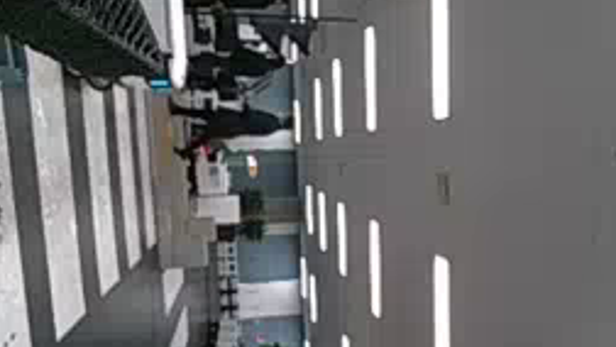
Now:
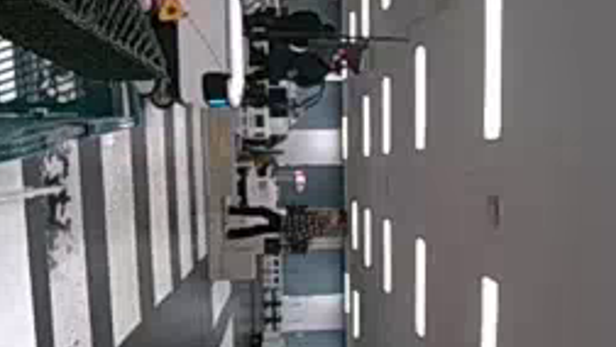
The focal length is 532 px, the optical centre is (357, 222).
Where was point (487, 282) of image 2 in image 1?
[439, 260]
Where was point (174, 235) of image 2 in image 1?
[120, 223]
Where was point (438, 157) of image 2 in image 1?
[390, 138]
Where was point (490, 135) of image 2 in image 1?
[439, 115]
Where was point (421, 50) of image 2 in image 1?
[371, 30]
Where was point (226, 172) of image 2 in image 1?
[173, 158]
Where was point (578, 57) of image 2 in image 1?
[521, 34]
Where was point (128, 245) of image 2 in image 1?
[68, 234]
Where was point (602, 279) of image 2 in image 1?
[547, 253]
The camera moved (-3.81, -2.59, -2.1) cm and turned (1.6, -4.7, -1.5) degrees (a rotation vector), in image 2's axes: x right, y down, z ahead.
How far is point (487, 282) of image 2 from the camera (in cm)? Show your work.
In image 1: (439, 260)
Lens distortion: small
Corrected for the turn = (439, 260) rotated by (-1.6, 4.7, 1.5) degrees = (483, 278)
Disparity in x = 483 - 487 = -4 px, too small to triangulate
Depth ≈ 447.4 cm
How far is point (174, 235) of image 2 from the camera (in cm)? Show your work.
In image 1: (120, 223)
Lens distortion: small
Corrected for the turn = (120, 223) rotated by (-1.6, 4.7, 1.5) degrees = (170, 232)
Disparity in x = 170 - 174 = -4 px, too small to triangulate
Depth ≈ 470.4 cm
